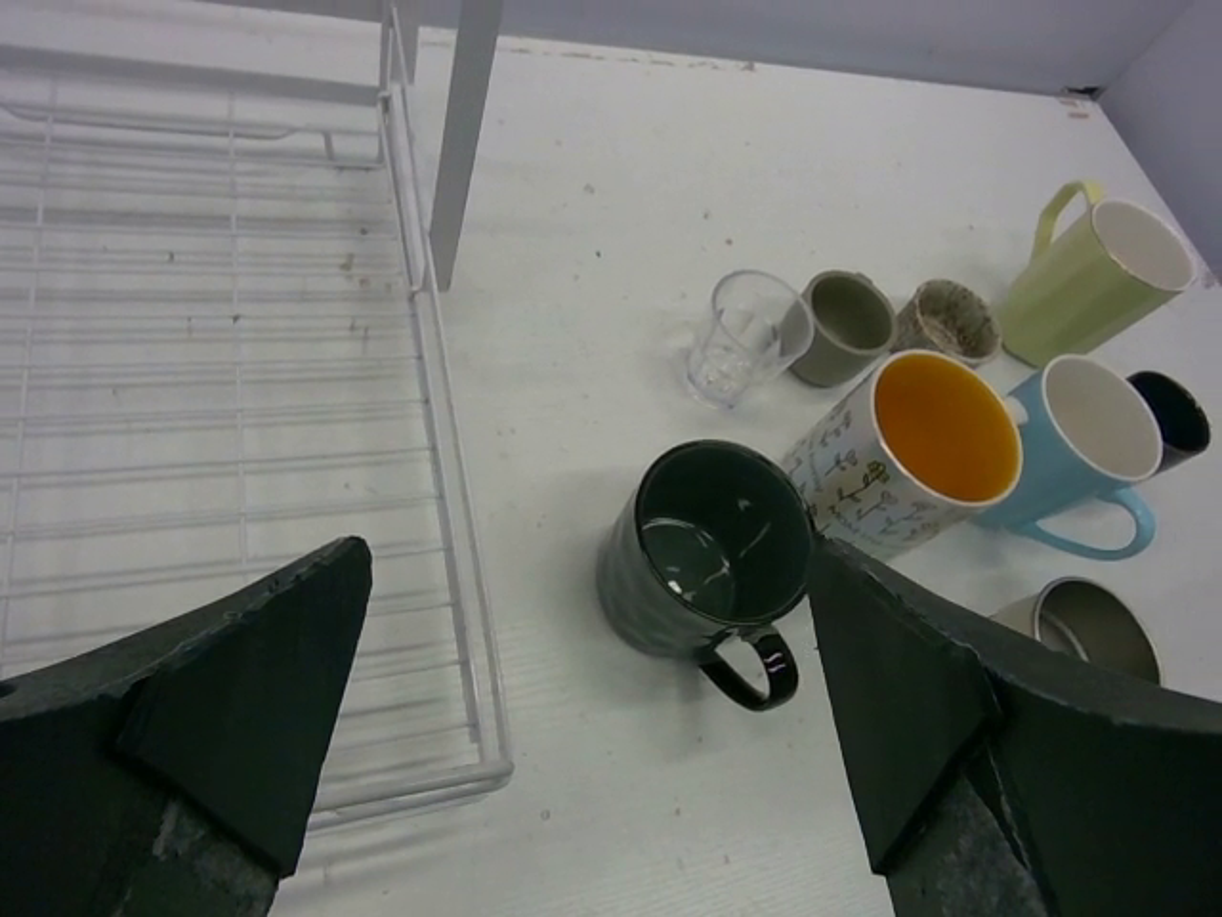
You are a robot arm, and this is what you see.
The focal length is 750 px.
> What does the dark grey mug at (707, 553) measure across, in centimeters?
approx. 8.8 centimeters
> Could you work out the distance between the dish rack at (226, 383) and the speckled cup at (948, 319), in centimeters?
approx. 48.7 centimeters
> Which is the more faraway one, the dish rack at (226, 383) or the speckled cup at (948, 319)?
the speckled cup
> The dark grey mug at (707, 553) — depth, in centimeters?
approx. 41.8 centimeters
